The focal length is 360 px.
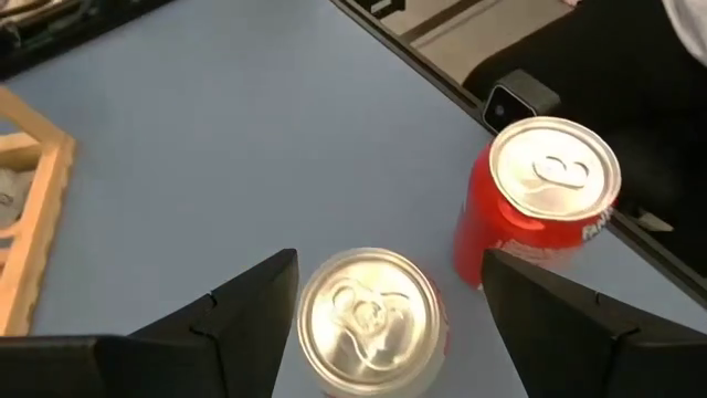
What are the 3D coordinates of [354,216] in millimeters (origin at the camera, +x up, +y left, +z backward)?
(-11, 2, -290)

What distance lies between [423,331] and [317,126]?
240 millimetres

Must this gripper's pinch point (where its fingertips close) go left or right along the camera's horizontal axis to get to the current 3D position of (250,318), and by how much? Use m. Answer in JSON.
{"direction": "left", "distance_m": 0.031}

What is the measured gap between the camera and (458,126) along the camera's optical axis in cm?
32.4

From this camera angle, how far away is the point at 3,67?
388 millimetres

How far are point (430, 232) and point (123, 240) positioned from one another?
9.85 inches

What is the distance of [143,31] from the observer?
41.6cm

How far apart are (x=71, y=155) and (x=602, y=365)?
16.44 inches

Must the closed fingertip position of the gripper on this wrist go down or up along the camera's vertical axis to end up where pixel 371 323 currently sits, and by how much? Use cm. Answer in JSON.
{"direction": "down", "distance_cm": 2.7}

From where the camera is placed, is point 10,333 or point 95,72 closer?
point 10,333

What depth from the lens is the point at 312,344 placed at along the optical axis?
13.6 centimetres

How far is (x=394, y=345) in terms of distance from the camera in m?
0.134

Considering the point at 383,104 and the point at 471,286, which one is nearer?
the point at 471,286

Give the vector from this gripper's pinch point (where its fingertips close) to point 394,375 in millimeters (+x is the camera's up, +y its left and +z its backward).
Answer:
(-44, -4, -21)

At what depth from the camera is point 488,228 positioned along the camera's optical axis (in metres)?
0.179

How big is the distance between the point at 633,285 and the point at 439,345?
200 mm

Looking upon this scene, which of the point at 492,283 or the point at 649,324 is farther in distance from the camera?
the point at 492,283

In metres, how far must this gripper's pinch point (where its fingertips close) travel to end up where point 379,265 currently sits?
0.035

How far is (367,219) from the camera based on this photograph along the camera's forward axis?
0.943 feet

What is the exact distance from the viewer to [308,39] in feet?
1.283

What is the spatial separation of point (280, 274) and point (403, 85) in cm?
30.3

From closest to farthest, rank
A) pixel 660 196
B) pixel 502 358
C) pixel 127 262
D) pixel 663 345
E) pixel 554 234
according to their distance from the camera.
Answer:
1. pixel 663 345
2. pixel 554 234
3. pixel 502 358
4. pixel 127 262
5. pixel 660 196

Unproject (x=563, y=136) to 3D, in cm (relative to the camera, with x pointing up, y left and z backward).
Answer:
(3.2, -9.9, -17.0)

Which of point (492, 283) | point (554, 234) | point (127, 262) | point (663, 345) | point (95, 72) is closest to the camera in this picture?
point (663, 345)

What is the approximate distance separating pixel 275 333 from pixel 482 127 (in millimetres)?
289

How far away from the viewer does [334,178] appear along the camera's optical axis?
30.7cm

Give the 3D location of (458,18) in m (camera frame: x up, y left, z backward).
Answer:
(0.898, -0.498, -1.732)
